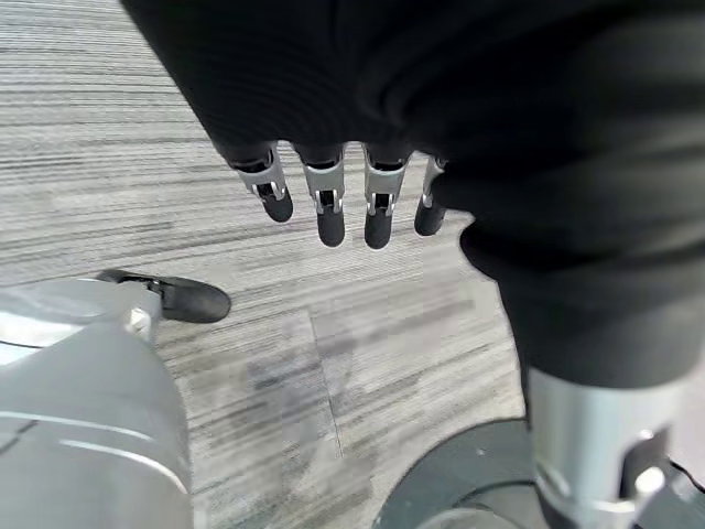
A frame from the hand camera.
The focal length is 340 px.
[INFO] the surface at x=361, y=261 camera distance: 0.658 metres
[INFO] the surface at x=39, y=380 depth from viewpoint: 0.124 metres
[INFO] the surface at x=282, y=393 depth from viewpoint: 0.590 metres
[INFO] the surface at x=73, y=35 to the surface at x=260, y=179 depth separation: 0.305 metres
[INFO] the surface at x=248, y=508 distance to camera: 0.567 metres
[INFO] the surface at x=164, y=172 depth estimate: 0.502 metres
